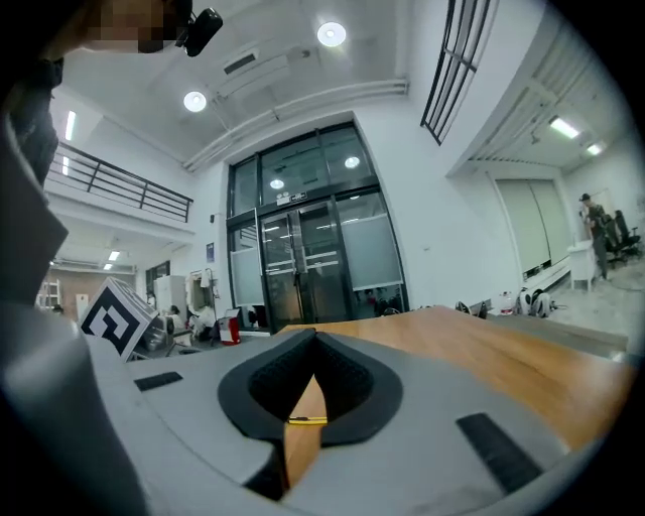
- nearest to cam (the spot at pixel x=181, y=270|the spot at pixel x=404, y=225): the spot at pixel x=404, y=225
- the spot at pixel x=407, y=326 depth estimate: 61 centimeters
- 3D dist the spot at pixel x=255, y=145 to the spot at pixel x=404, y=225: 355 centimeters
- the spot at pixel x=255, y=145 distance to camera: 293 centimeters
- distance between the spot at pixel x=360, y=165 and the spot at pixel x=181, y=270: 489 centimeters
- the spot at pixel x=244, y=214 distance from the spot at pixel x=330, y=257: 206 centimeters
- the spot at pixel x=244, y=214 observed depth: 302 centimeters
